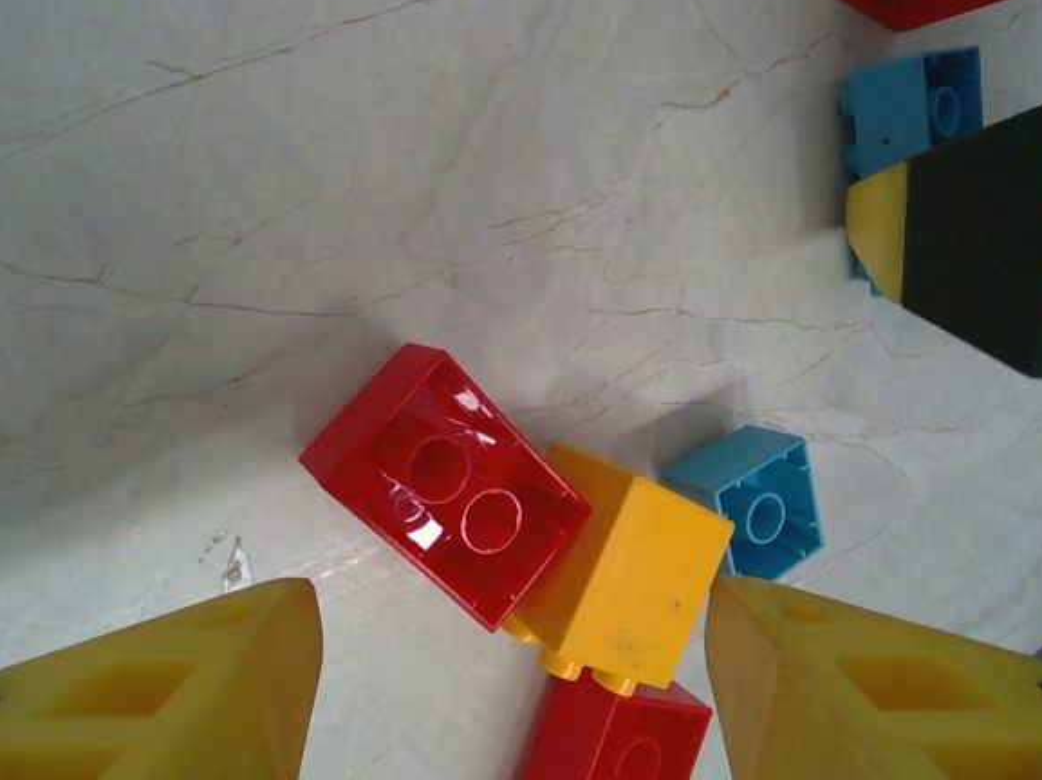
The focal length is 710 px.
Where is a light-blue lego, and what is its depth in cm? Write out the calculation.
Pixel: (914, 103)
Endpoints: (851, 126), (979, 89)
Size in pixels = √((979 − 851)² + (126 − 89)²) = 133 px
True size ≈ 3.8 cm
Depth = focal length × true size / size in pixels = 710 × 3.8 / 133 = 20.3 cm
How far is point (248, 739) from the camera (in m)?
0.069
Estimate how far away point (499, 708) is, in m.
0.167
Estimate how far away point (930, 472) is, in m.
0.241
